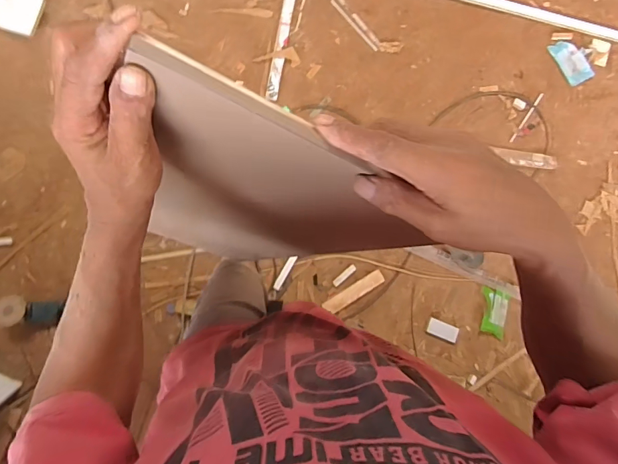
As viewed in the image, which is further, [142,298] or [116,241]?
[142,298]

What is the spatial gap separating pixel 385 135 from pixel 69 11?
1573mm

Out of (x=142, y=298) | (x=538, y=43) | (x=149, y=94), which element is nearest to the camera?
(x=149, y=94)

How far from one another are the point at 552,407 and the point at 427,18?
1529 mm

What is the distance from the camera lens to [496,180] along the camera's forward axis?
240 mm

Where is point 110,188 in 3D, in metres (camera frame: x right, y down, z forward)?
(-0.125, -0.027, 0.259)

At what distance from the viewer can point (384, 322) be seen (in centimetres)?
138.9

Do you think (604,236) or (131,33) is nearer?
(131,33)

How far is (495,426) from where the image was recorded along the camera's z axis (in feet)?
1.03

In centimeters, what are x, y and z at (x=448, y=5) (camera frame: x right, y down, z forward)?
(52.1, -84.8, 154.3)

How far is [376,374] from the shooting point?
347 millimetres

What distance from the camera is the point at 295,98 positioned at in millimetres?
1462

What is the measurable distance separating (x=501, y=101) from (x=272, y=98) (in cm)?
84.1

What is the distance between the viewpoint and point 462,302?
4.603ft

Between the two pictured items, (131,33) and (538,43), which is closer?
(131,33)

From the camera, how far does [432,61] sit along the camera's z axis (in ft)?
4.96

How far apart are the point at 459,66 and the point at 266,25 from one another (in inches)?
28.49

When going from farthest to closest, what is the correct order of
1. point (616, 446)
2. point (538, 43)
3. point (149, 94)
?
point (538, 43)
point (616, 446)
point (149, 94)

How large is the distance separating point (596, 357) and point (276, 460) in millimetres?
243

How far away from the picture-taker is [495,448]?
286mm

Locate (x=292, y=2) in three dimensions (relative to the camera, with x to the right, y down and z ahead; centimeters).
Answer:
(-6.0, -82.2, 147.7)

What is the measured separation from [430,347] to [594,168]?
0.96m

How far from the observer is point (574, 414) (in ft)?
0.98
